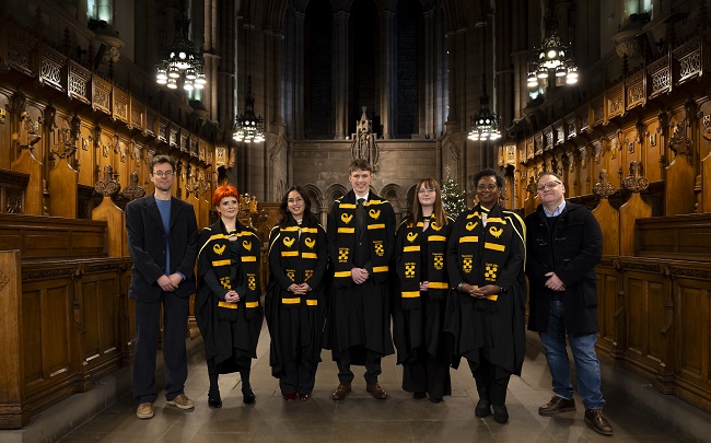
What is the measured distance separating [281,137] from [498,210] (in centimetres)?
2157

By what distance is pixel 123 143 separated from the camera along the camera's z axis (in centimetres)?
1244

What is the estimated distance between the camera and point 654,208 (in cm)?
1015

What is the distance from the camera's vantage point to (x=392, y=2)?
29672 mm

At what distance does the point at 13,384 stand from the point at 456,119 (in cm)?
2367

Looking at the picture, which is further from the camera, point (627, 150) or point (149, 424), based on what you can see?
point (627, 150)

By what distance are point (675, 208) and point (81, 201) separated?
33.7ft

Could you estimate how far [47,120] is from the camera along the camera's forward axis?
9.37m

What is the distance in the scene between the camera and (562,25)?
1581 cm

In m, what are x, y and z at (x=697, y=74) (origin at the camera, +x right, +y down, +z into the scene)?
(5.16, -2.21, 8.45)

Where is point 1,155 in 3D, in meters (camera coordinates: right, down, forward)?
(-5.18, -0.96, 8.20)

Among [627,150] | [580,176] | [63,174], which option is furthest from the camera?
[580,176]

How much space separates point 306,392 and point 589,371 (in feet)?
7.41

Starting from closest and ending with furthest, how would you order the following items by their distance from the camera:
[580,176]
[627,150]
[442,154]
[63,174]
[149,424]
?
[149,424] < [63,174] < [627,150] < [580,176] < [442,154]

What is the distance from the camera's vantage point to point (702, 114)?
8930 mm

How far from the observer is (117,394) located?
4836 millimetres

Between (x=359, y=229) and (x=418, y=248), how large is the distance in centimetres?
54

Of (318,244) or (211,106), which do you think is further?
(211,106)

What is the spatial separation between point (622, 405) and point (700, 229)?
63.7 inches

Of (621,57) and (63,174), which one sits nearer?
(63,174)

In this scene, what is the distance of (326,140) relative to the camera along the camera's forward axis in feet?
88.6

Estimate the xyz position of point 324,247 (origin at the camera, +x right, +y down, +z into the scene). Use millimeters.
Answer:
(-271, 228, 4867)

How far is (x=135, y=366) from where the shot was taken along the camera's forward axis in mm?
4363
